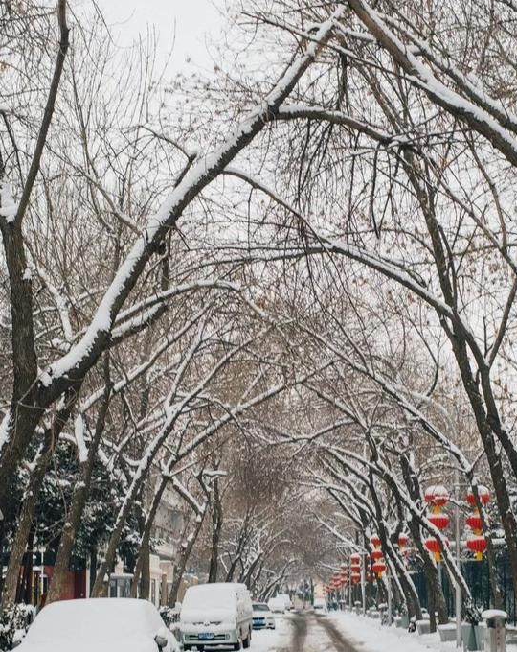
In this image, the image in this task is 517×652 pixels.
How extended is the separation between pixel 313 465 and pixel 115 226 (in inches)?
1284

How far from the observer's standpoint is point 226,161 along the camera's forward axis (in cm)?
1170

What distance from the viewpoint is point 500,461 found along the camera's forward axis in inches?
840

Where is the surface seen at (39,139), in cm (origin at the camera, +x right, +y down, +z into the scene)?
(-217, -184, 1067)

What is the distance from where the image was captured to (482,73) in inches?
501

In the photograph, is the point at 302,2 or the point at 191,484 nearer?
the point at 302,2

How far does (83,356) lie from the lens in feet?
37.0

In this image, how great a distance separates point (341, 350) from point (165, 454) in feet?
52.3

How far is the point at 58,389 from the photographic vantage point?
11034 mm

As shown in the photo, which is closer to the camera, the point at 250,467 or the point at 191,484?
the point at 250,467

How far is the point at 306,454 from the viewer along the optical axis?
38971mm

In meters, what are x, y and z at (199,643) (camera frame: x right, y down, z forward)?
(-1.62, 8.75, 29.74)

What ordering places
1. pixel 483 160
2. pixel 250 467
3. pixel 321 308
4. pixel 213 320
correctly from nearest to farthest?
1. pixel 321 308
2. pixel 483 160
3. pixel 213 320
4. pixel 250 467

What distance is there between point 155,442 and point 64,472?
1219cm

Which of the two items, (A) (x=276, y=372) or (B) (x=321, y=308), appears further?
(A) (x=276, y=372)

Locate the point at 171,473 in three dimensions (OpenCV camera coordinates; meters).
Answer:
(-2.40, 4.06, 29.82)

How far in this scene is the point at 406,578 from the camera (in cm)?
4128

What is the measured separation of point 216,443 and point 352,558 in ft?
111

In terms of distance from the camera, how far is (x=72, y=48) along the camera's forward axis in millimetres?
13499

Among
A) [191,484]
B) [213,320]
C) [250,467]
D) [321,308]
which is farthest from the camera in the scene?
[191,484]

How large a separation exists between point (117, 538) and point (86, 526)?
14804 millimetres

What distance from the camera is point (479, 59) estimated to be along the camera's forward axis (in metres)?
13.3

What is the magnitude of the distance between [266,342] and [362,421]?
15.4 ft
